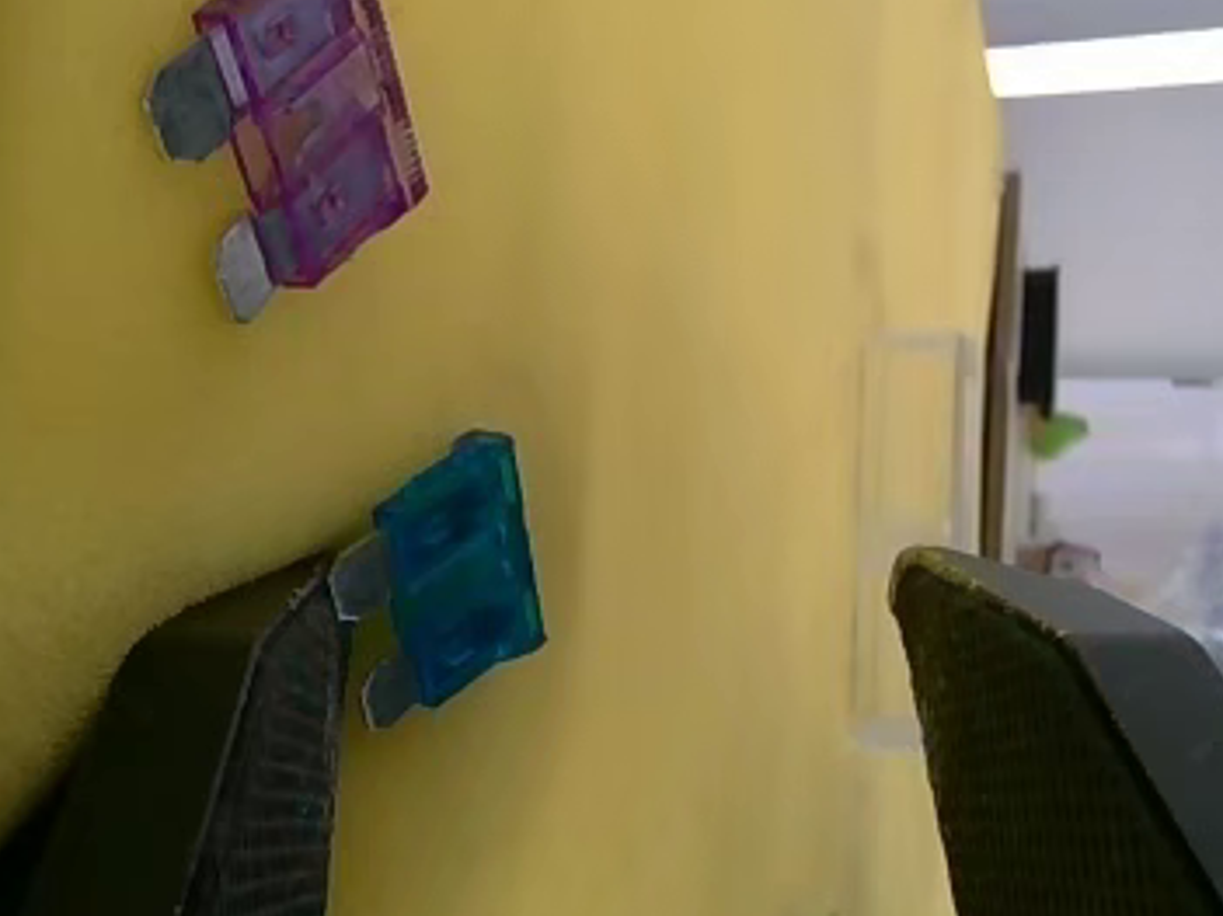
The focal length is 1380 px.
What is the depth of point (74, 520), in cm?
7.2
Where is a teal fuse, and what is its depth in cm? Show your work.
Position in the image: (444, 559)
Opposite edges: (411, 477), (467, 682)
Span in pixels = √((467 − 411)² + (682 − 477)²) = 213 px
Actual span ≈ 1.6 cm
Distance from the camera = focal length × actual span / span in pixels = 1380 × 1.6 / 213 = 10.4 cm
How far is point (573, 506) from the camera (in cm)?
13.6
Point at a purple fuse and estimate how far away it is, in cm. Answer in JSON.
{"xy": [290, 78], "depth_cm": 8.2}
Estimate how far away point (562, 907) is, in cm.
13.4
